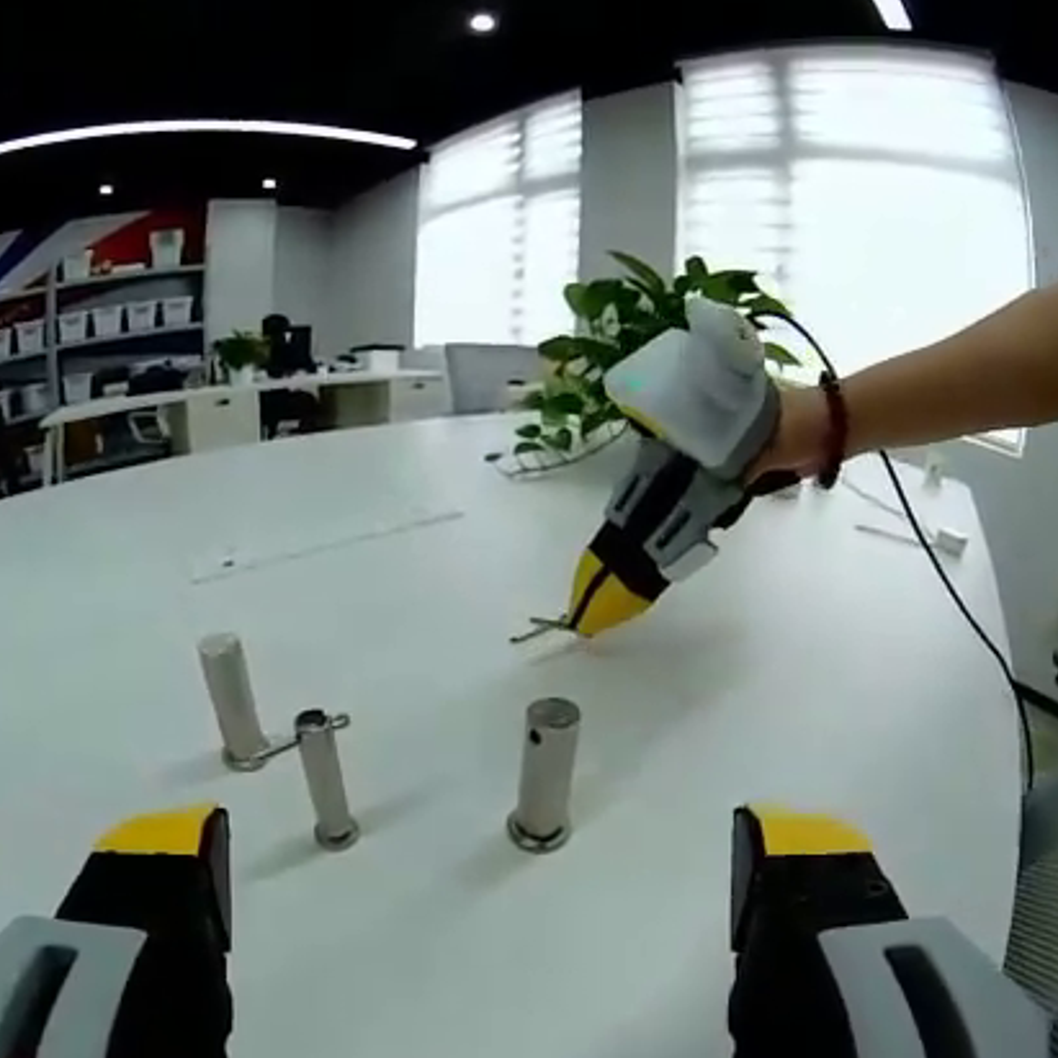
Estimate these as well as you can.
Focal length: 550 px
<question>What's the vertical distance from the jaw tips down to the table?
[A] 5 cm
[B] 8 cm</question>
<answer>B</answer>
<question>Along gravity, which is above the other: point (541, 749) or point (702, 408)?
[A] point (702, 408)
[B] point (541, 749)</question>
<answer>A</answer>
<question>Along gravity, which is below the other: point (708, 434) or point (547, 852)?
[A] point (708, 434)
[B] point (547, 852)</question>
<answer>B</answer>
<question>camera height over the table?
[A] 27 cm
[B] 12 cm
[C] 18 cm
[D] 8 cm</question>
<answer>C</answer>
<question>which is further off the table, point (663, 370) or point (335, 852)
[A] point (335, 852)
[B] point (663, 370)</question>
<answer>B</answer>
